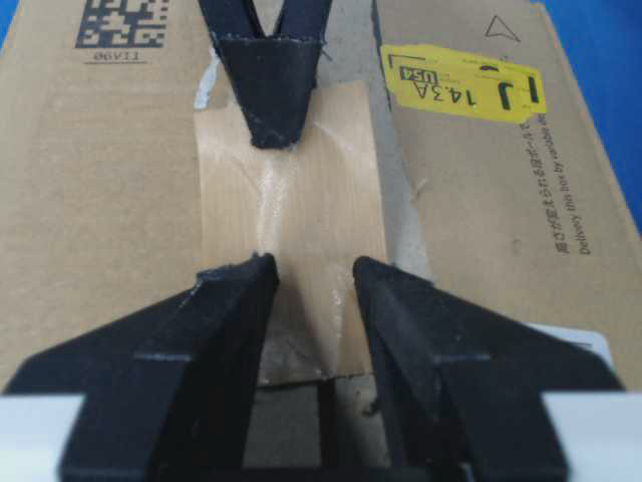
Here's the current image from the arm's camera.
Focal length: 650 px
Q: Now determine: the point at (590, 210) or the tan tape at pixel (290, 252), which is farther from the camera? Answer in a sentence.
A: The point at (590, 210) lies farther out.
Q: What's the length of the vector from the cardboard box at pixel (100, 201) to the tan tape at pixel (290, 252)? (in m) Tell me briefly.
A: Roughly 0.059 meters in a straight line.
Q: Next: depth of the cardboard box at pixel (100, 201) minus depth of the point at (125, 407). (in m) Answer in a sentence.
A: It's 0.106 meters deeper.
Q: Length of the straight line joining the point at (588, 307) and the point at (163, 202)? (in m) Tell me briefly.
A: Looks like 0.127 meters.
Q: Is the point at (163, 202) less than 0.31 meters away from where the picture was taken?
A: Yes.
